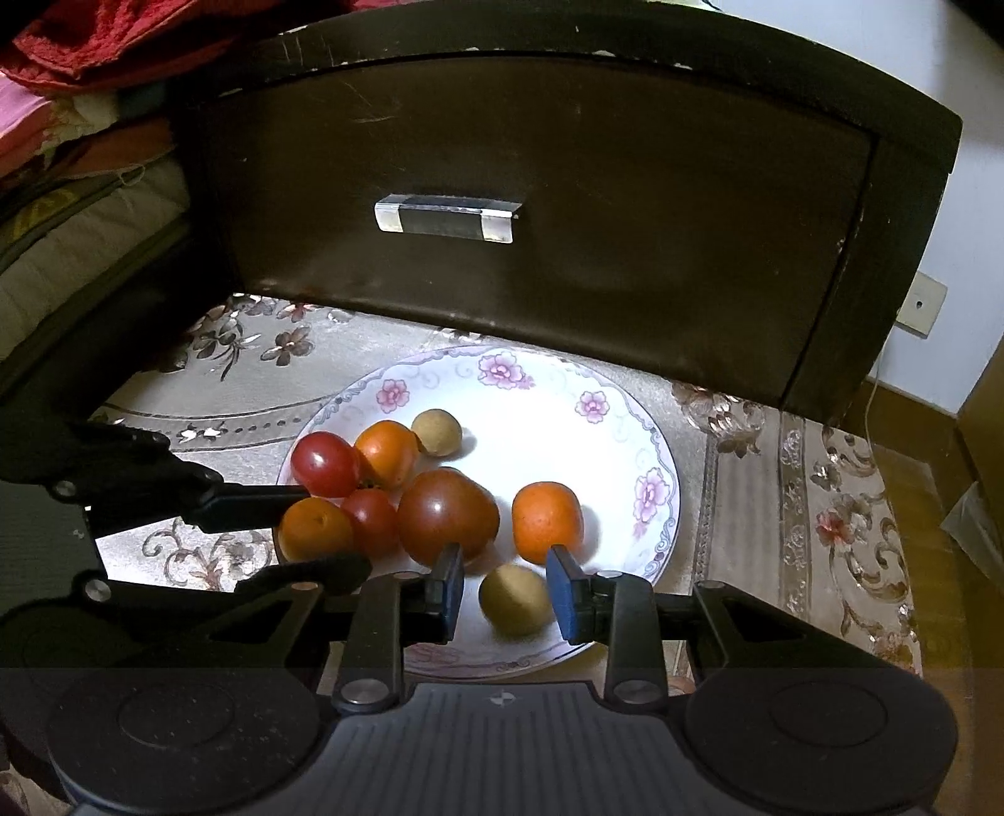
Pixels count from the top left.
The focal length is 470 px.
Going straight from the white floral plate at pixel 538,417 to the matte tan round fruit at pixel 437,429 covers 5.6 cm.
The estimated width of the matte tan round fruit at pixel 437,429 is 2.1 cm.
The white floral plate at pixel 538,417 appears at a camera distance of 24.7 cm.
